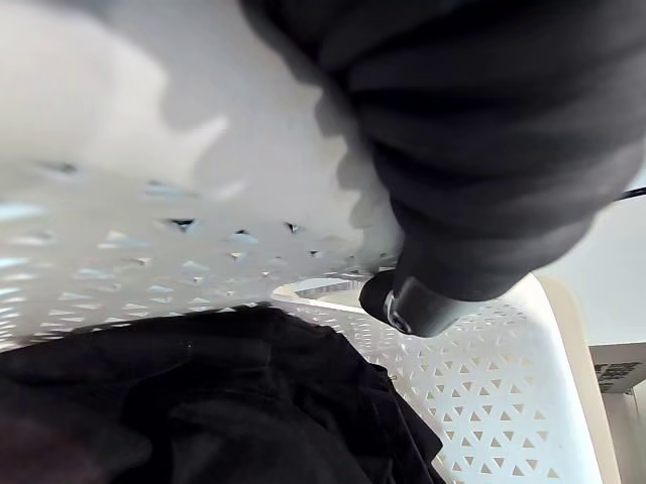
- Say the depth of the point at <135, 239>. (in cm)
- 6.6cm
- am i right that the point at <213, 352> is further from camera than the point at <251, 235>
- yes
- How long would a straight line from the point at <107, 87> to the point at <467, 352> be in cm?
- 25.4cm
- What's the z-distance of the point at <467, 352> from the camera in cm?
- 23.2cm
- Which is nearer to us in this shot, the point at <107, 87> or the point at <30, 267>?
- the point at <107, 87>
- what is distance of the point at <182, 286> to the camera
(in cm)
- 9.9cm
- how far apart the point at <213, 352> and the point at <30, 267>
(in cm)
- 7.7cm
